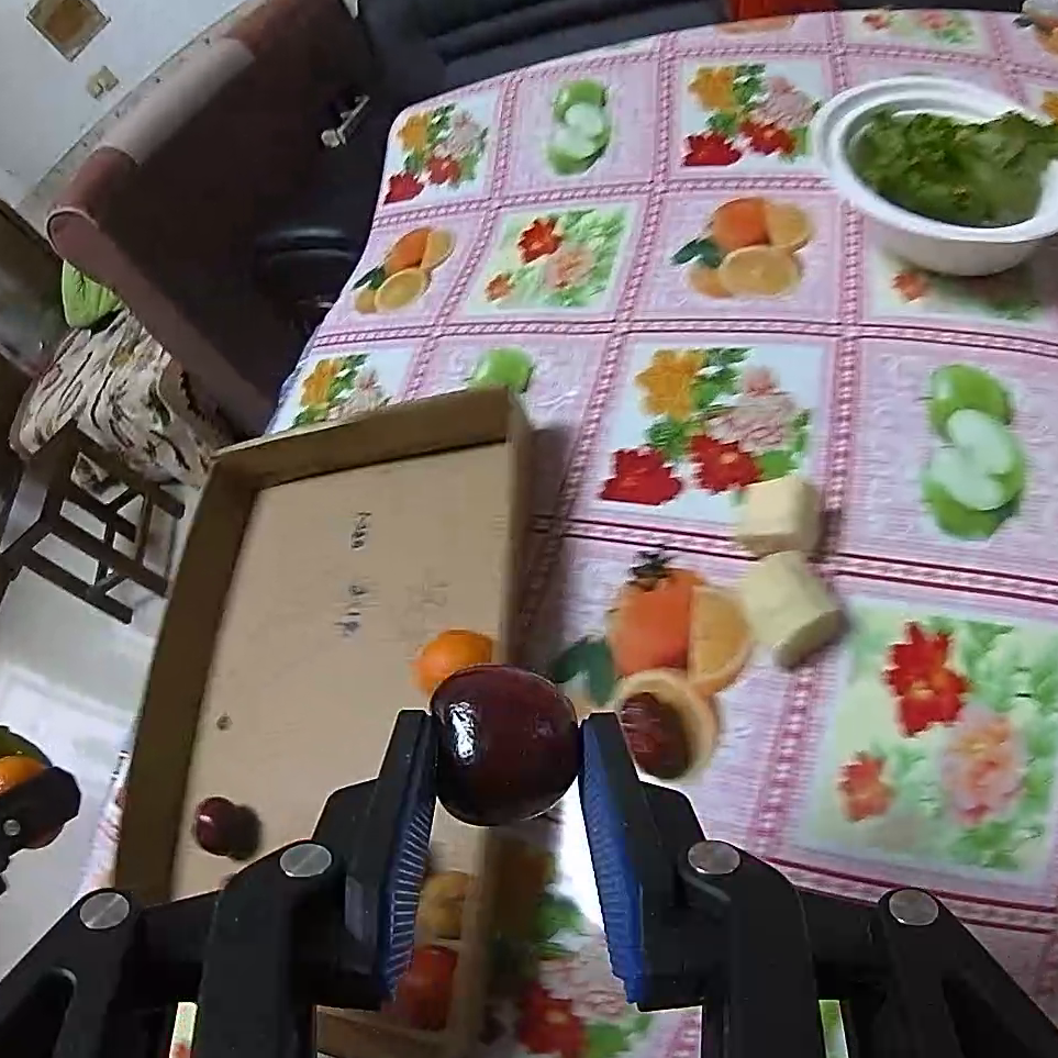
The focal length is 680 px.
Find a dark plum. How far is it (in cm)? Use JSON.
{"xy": [504, 758], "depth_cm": 11.9}
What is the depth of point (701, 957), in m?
0.064
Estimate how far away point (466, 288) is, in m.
0.421
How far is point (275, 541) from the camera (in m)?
0.388
